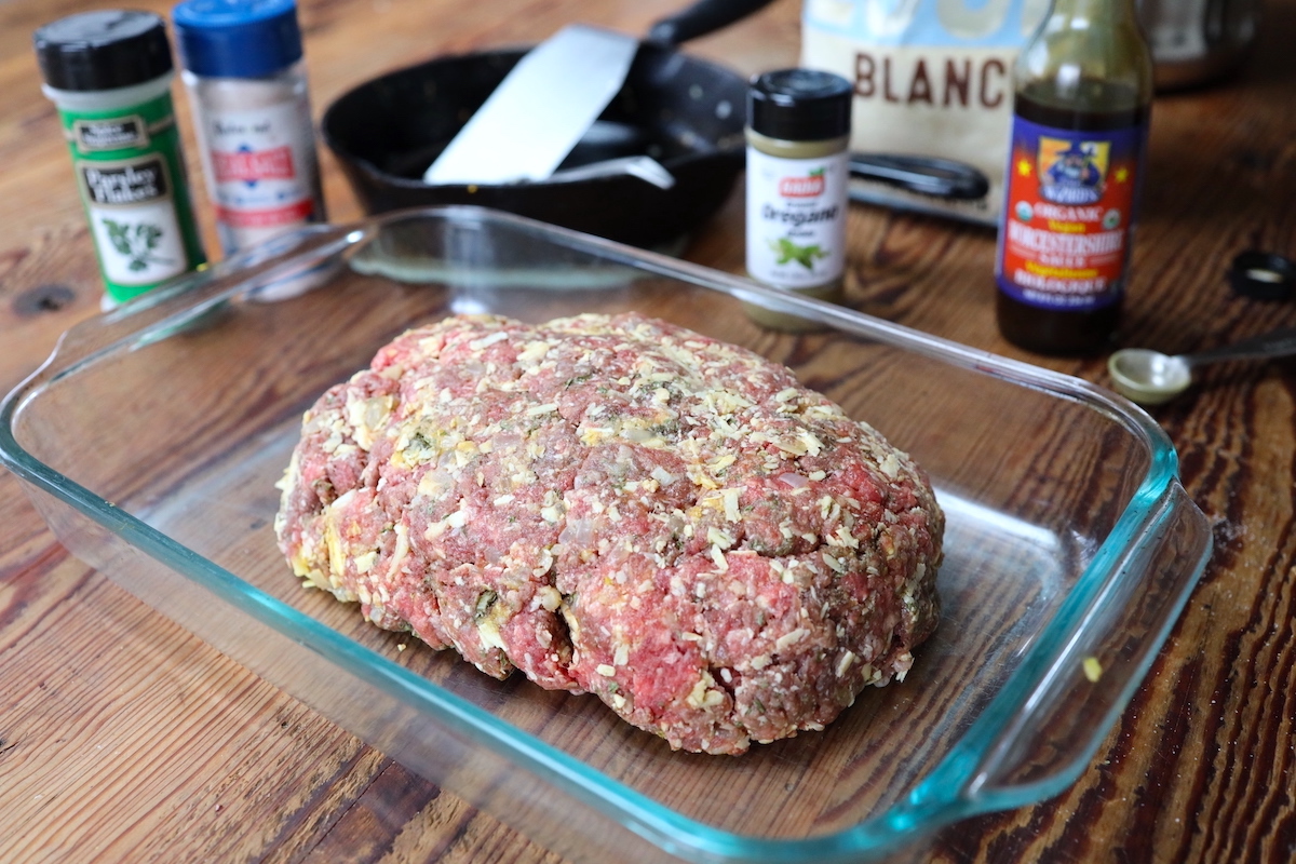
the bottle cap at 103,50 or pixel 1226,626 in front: pixel 1226,626
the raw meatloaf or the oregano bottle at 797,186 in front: raw meatloaf
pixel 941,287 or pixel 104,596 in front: pixel 104,596
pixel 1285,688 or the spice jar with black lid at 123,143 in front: pixel 1285,688
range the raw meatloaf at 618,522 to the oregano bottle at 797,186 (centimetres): 20
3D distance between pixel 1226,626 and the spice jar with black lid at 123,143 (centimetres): 43
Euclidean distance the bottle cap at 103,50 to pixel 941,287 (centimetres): 34
